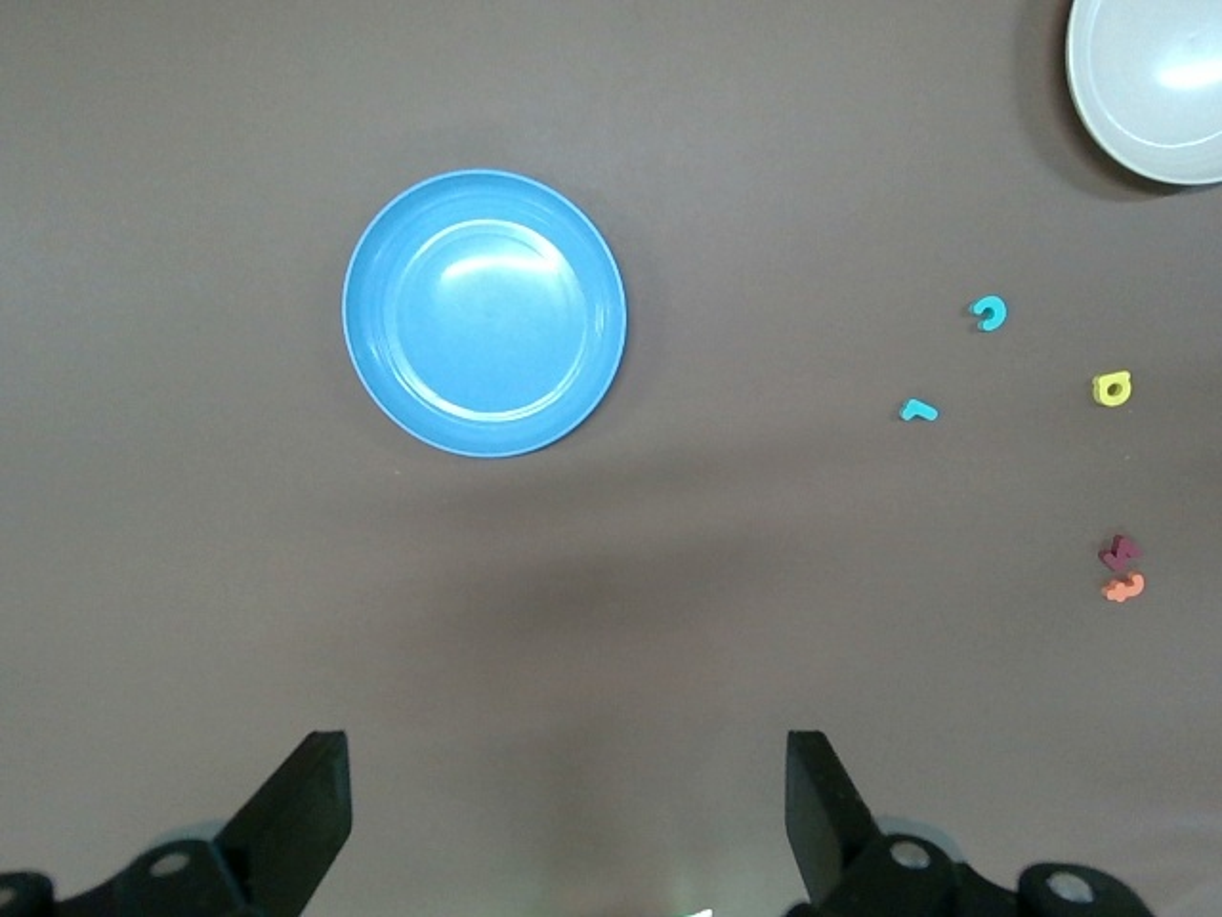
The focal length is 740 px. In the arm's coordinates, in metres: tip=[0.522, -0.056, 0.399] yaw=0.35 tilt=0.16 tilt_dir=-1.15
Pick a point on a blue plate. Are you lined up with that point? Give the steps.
Blue plate: at (485, 314)
Spot straight below the gripper: (596, 418)
Gap right in the picture ≈ -0.078 m
Gap up in the picture ≈ 0.078 m
Picture right, in the arm's axes = (cos(yaw), sin(yaw)) = (cos(0.35), sin(0.35)) = (0.939, 0.343)
Picture up, in the arm's axes = (-sin(yaw), cos(yaw)) = (-0.343, 0.939)
Move = gap right × picture right + gap up × picture up = -0.078 × (0.939, 0.343) + 0.078 × (-0.343, 0.939) = (-0.100, 0.046) m
New position = tip + move = (0.522, -0.056) + (-0.100, 0.046) = (0.422, -0.010) m
Distance to move = √((-0.100)² + 0.046²) = 0.110 m
Lined up (within 0.02 m)? 0.110 ≥ 0.02, so no
